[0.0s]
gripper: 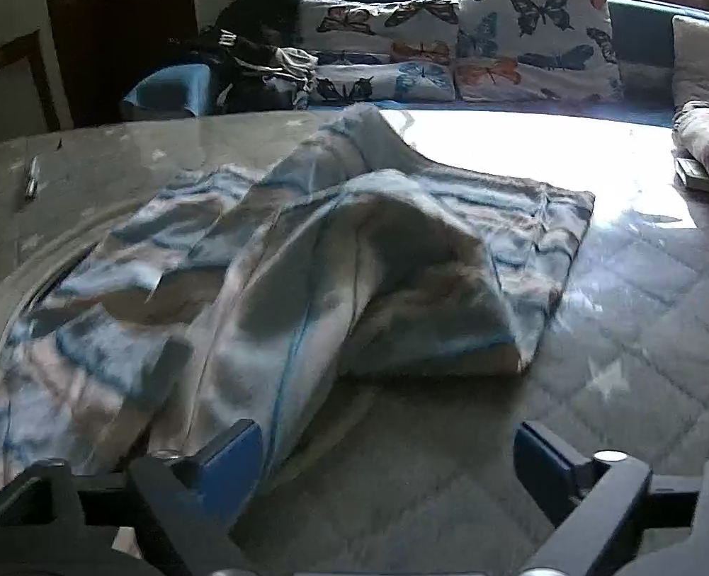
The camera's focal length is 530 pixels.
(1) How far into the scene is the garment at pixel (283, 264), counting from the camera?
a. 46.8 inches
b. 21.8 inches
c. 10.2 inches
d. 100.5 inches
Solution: c
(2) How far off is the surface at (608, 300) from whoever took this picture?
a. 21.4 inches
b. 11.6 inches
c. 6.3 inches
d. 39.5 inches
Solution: b
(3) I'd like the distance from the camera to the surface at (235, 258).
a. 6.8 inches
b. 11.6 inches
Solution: b
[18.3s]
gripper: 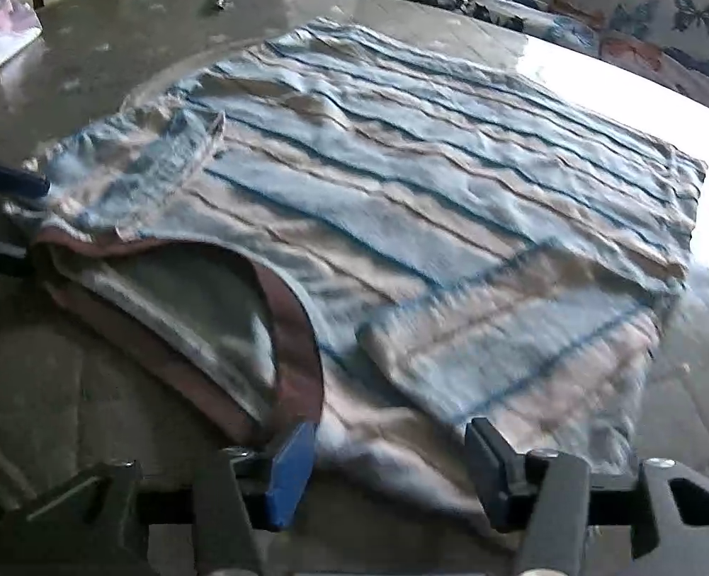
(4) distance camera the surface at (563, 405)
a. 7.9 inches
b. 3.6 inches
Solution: a
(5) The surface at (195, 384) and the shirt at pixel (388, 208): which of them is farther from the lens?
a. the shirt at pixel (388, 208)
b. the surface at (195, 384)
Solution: a
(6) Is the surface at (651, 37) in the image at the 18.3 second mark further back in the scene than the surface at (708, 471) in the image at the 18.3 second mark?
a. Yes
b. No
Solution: a
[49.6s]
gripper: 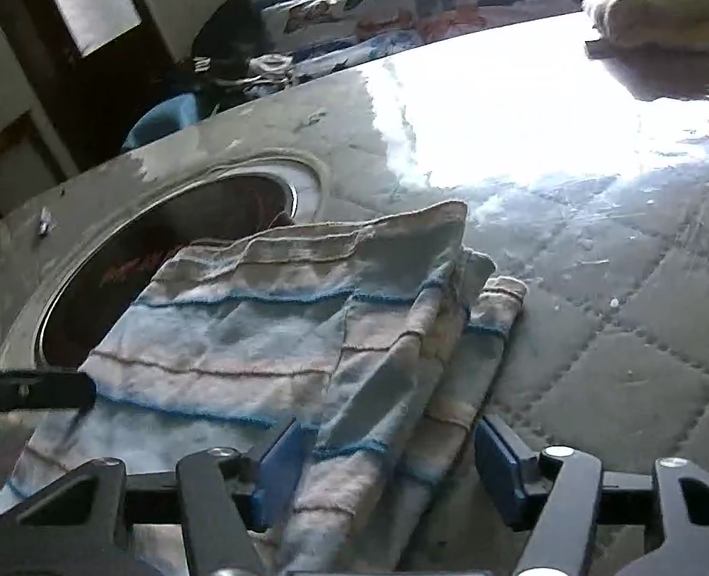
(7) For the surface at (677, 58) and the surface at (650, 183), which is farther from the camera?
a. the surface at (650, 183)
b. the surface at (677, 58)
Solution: b
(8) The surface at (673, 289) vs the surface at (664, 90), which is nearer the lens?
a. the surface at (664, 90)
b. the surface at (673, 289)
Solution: b
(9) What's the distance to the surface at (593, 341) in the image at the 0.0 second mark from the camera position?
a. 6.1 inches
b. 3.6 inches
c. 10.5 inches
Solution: c
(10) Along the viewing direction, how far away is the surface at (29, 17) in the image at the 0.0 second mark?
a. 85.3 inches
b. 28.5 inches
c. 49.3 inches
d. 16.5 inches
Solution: a
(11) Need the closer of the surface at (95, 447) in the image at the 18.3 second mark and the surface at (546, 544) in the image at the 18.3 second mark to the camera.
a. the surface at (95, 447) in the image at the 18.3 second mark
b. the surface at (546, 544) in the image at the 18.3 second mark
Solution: b
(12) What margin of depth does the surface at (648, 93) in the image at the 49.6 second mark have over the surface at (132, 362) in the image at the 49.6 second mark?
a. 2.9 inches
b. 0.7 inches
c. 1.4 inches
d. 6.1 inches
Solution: a
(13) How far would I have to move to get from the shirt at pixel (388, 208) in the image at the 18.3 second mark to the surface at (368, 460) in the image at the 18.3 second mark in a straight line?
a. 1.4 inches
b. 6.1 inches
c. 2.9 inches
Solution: b
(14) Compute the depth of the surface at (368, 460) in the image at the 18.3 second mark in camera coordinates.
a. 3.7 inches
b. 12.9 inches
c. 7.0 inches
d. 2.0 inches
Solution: c
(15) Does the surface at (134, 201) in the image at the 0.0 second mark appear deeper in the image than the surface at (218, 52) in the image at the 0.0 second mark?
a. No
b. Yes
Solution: a
